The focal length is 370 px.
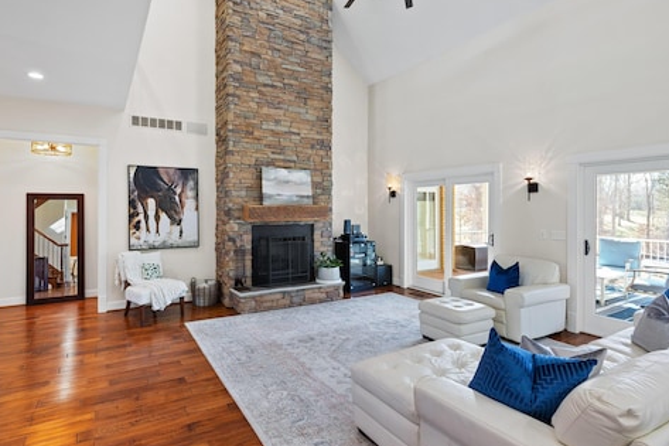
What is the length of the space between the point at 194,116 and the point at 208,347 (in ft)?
12.1

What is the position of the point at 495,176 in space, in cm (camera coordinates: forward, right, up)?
(536, 221, 67)

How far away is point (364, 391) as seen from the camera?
2352mm

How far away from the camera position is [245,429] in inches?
98.5

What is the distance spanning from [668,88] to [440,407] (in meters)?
4.00

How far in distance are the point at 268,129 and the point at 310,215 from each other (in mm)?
1542

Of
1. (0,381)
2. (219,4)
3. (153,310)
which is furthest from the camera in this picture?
(219,4)

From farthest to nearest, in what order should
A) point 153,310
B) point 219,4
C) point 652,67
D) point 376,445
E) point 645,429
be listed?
point 219,4, point 153,310, point 652,67, point 376,445, point 645,429

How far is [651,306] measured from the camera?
283 cm

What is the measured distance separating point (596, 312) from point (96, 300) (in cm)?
677

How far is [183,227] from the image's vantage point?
5677 millimetres

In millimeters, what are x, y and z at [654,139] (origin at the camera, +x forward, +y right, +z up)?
(3915, 3132, 841)

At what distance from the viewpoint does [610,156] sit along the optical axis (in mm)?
4210

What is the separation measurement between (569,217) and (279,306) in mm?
3892

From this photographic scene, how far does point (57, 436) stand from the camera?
7.64 ft

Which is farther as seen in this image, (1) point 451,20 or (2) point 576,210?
(1) point 451,20

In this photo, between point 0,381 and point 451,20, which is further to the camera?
point 451,20

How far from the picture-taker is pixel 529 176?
196 inches

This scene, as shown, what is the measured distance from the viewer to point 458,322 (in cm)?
381

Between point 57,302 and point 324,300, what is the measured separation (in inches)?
163

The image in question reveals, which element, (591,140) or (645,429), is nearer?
(645,429)

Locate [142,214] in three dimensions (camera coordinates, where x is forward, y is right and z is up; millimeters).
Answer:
(5335, -2886, 135)

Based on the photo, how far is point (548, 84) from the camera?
4.69 metres
